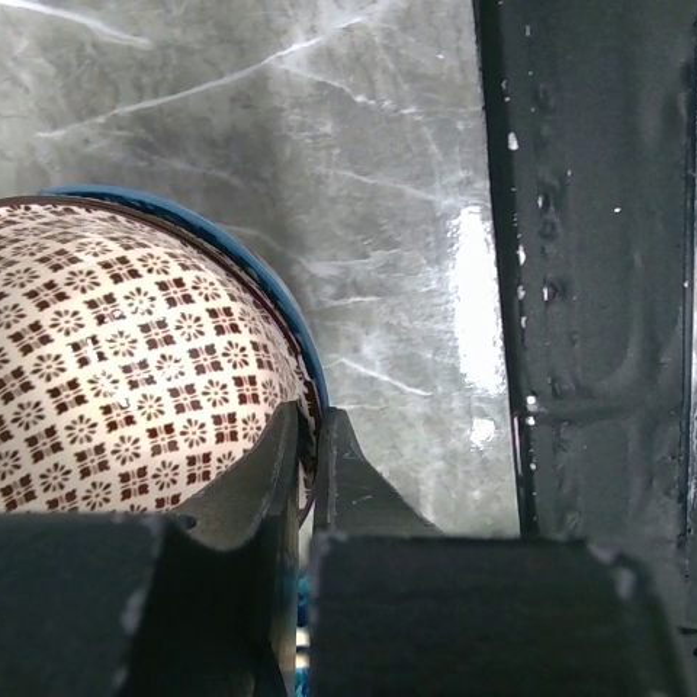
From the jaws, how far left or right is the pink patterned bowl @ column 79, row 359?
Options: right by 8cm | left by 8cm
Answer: left by 8cm
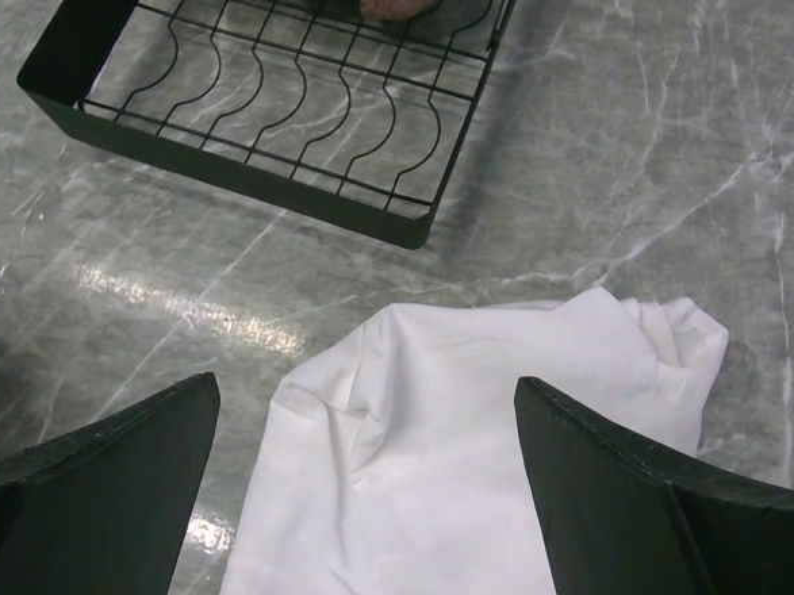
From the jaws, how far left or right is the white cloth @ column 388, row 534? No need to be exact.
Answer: right by 1cm
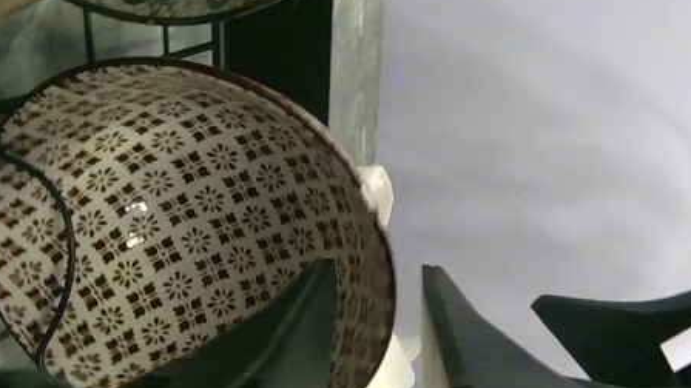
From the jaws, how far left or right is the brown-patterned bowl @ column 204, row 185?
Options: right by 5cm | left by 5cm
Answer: left by 5cm
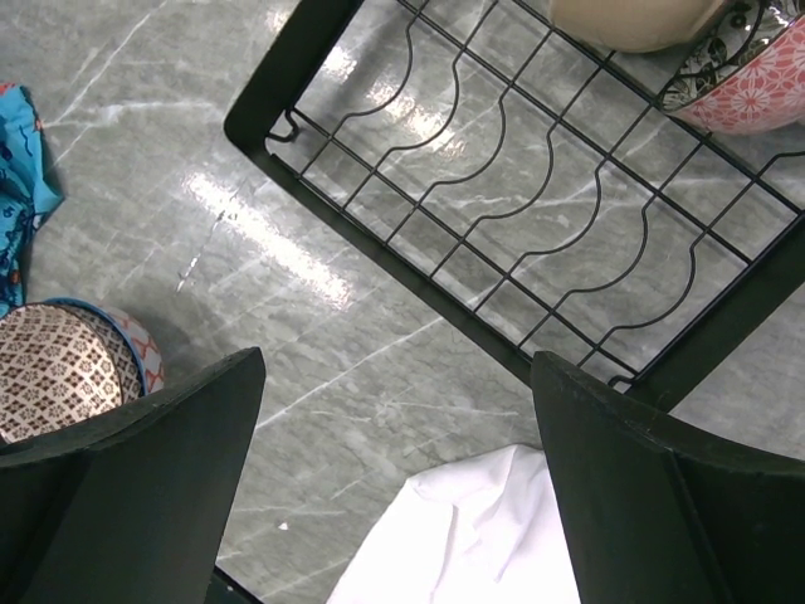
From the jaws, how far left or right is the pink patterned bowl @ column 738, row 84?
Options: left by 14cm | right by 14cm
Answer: right by 14cm
